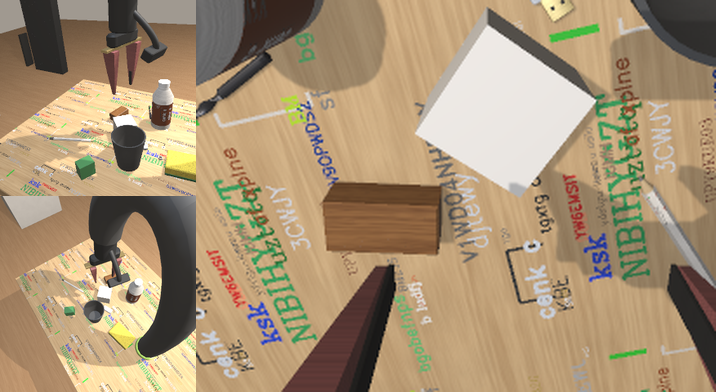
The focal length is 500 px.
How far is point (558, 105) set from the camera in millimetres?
201

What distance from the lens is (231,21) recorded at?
5.96 inches

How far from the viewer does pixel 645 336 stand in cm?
32.5

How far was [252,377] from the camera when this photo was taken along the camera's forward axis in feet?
1.169

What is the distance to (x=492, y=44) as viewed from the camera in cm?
19.0

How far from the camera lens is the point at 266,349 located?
0.344 metres

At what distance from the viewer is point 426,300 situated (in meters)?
0.319

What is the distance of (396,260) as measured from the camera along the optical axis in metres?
0.306
